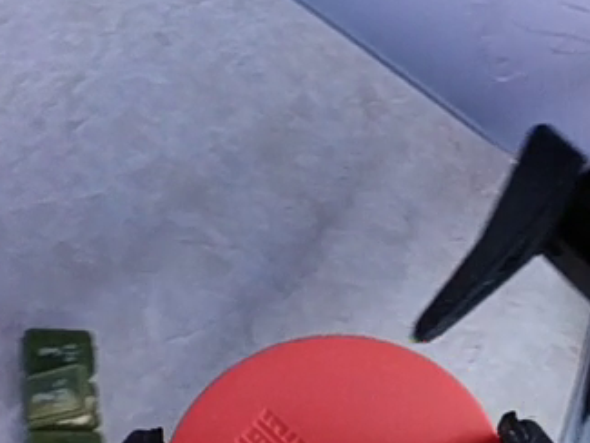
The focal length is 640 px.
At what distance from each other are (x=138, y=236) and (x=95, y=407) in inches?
5.29

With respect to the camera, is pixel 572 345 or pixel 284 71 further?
pixel 284 71

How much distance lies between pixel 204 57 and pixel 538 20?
35.5 cm

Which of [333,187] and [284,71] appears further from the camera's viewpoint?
[284,71]

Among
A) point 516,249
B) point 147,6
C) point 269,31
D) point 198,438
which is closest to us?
point 198,438

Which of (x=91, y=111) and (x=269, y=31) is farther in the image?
(x=269, y=31)

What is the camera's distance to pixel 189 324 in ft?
1.331

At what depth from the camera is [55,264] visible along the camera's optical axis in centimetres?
39.0

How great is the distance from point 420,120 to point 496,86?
0.139 m

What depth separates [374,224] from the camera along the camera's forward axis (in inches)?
20.38

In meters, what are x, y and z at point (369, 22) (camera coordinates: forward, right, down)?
(0.729, 0.088, -0.234)

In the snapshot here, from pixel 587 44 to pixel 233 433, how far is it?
25.58 inches

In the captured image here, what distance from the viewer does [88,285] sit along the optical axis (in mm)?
391

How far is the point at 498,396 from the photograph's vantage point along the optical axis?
1.515 ft

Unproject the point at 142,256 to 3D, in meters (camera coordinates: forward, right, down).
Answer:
(0.418, -0.101, 0.025)

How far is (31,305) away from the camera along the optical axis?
1.206 feet

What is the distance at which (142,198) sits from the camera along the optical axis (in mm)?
445

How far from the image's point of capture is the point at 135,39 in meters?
0.533

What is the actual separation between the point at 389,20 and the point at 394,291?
14.54 inches

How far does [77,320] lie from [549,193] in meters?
0.290

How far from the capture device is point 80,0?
1.752 ft

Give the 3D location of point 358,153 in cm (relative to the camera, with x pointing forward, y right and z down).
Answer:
(55.9, 5.6, -6.0)

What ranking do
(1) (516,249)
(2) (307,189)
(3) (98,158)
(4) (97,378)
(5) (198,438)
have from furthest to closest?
(2) (307,189) > (3) (98,158) > (4) (97,378) > (1) (516,249) > (5) (198,438)
